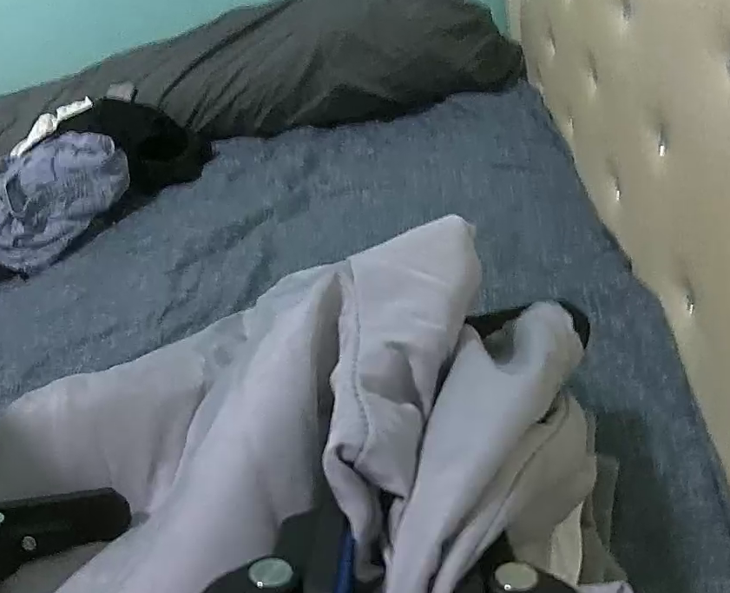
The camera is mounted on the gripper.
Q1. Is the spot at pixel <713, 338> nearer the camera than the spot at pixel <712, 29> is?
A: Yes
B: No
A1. B: No

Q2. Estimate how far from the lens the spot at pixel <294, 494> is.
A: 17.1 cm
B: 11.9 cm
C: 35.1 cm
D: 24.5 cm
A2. B: 11.9 cm

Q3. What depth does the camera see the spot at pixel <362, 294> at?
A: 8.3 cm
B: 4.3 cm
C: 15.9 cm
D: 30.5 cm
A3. C: 15.9 cm

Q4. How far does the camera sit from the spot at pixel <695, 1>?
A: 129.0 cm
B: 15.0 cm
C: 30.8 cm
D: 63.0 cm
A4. C: 30.8 cm

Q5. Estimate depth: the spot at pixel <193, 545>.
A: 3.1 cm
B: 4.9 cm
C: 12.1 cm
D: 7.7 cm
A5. C: 12.1 cm

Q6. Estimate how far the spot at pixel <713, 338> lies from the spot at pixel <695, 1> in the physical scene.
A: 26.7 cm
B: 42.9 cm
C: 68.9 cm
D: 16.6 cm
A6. A: 26.7 cm

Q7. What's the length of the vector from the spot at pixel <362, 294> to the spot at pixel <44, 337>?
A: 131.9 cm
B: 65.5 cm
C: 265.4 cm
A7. B: 65.5 cm

